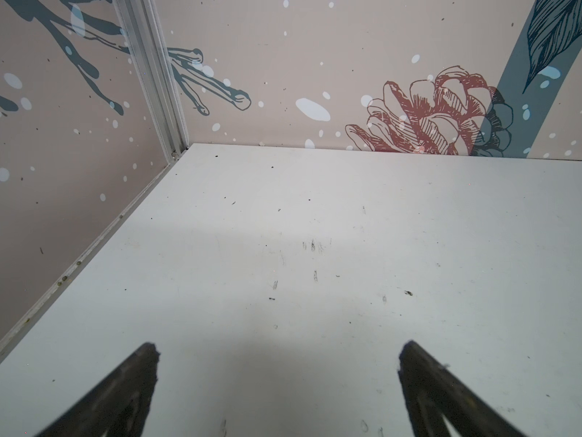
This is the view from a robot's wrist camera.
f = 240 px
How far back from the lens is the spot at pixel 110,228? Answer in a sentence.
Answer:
The spot at pixel 110,228 sits about 36 cm away.
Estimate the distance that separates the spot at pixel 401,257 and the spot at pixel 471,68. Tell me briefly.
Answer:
Approximately 32 cm.
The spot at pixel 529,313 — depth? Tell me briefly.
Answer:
22 cm.
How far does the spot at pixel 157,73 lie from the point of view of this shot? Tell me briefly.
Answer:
Somewhere near 40 cm.
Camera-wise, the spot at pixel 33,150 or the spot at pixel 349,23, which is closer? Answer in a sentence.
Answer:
The spot at pixel 33,150 is the nearer one.
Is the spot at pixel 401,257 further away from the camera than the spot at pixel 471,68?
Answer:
no
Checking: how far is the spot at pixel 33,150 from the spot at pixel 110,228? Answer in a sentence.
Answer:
That's roughly 13 cm.
